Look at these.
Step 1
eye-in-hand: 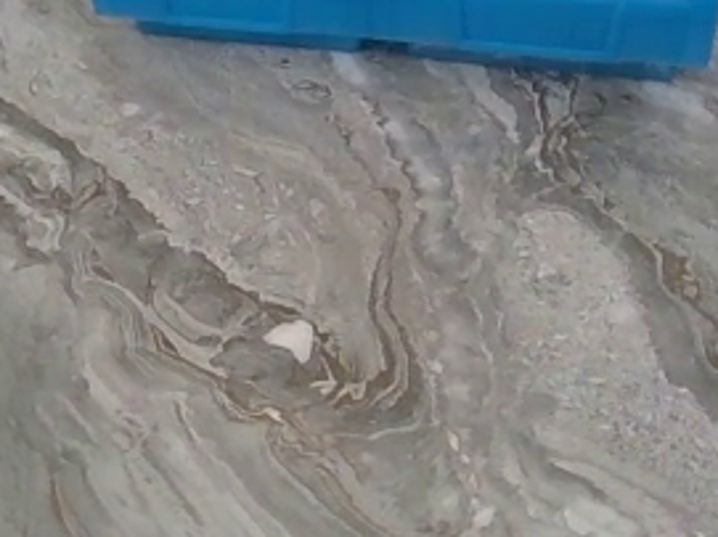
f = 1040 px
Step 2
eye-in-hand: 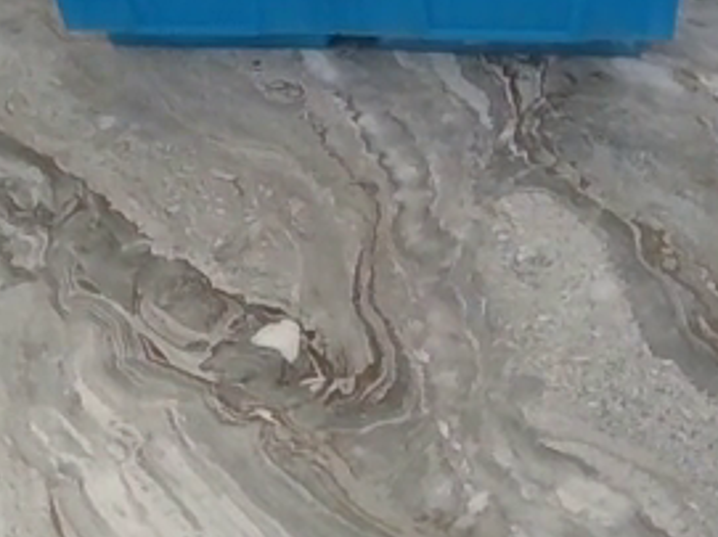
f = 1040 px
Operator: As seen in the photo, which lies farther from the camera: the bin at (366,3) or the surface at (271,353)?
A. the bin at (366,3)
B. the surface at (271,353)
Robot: A
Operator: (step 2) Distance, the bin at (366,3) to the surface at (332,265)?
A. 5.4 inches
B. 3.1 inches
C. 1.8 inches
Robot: A
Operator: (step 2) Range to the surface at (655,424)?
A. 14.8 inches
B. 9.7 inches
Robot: A
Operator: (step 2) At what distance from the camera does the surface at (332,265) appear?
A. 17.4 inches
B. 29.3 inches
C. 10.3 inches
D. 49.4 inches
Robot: A
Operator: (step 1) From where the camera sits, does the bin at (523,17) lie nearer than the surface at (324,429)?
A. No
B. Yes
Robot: A
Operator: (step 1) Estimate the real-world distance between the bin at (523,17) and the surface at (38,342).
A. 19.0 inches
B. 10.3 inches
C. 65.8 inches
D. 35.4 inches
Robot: B
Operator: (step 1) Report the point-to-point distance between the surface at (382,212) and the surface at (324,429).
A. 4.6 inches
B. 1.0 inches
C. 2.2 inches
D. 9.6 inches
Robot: A
